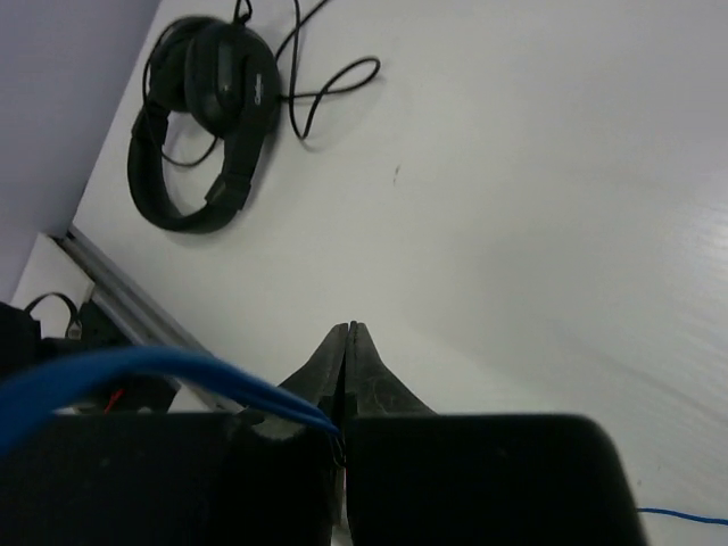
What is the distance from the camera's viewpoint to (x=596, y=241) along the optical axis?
22.2cm

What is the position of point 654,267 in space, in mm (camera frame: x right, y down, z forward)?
(133, -4, 206)

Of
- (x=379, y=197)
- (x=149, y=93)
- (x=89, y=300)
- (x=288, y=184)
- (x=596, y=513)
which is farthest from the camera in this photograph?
(x=89, y=300)

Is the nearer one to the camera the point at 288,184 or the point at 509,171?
the point at 509,171

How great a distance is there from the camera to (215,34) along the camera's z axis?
32.6 centimetres

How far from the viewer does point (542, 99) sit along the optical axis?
250 millimetres

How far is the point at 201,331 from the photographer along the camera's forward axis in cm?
37.9

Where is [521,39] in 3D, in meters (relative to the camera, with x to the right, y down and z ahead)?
(0.092, -0.140, 0.264)

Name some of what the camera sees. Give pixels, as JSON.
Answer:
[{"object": "cord", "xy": [171, 370]}]

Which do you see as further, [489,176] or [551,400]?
[489,176]

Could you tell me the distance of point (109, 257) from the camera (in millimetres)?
487

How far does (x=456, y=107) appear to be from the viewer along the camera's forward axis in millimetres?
280

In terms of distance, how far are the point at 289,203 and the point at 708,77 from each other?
0.859 ft

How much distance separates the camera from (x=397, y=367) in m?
0.271

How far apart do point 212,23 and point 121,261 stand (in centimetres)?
26.1

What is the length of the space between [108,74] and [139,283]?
32.6cm

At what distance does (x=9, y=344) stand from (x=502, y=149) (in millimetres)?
377

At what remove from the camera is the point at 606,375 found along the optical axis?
0.685 ft
